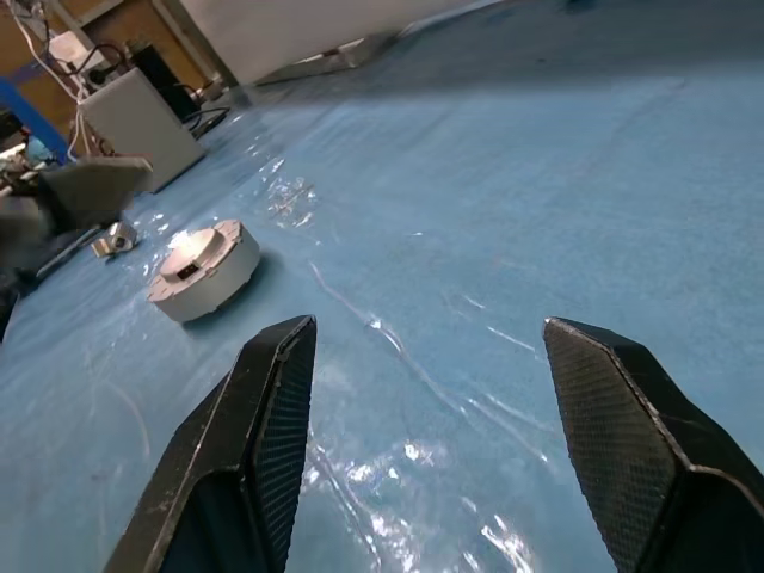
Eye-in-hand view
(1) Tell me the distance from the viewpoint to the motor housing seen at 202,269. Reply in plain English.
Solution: The motor housing seen at 202,269 sits 0.326 m from the camera.
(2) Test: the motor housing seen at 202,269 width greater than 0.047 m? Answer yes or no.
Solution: yes
